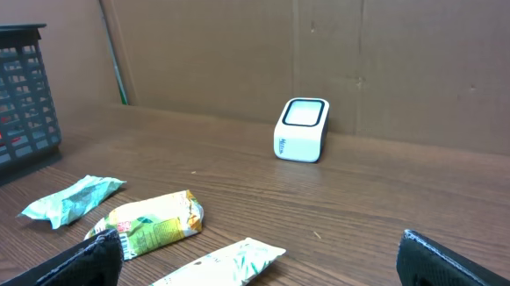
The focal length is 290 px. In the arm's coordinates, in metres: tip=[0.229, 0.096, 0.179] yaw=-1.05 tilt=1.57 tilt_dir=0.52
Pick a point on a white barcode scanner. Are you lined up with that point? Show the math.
White barcode scanner: pixel (300, 130)
Spot straight below the gripper: below the image
Offset right in the image ≈ 0.068 m
Offset up in the image ≈ 0.412 m
Image right, in the arm's axes = (cos(yaw), sin(yaw)) = (cos(-1.05), sin(-1.05)) = (0.498, -0.867)
Image up, in the arm's axes = (-sin(yaw), cos(yaw)) = (0.867, 0.498)
Move = offset right × image right + offset up × image up = 0.068 × (0.498, -0.867) + 0.412 × (0.867, 0.498) = (0.391, 0.146) m
Target = tip + move = (0.229, 0.096) + (0.391, 0.146) = (0.620, 0.242) m
Distance to move = √(0.391² + 0.146²) = 0.417 m
Lined up (within 0.02 m)? 0.417 ≥ 0.02, so no
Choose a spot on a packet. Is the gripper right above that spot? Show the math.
Packet: pixel (158, 220)
Spot straight below the gripper: below the image
Offset right in the image ≈ -0.133 m
Offset up in the image ≈ 0.203 m
Image right, in the arm's axes = (cos(yaw), sin(yaw)) = (cos(-1.05), sin(-1.05)) = (0.498, -0.867)
Image up, in the arm's axes = (-sin(yaw), cos(yaw)) = (0.867, 0.498)
Move = offset right × image right + offset up × image up = -0.133 × (0.498, -0.867) + 0.203 × (0.867, 0.498) = (0.110, 0.216) m
Target = tip + move = (0.229, 0.096) + (0.110, 0.216) = (0.339, 0.312) m
Distance to move = √(0.110² + 0.216²) = 0.242 m
Lined up (within 0.02 m)? 0.242 ≥ 0.02, so no
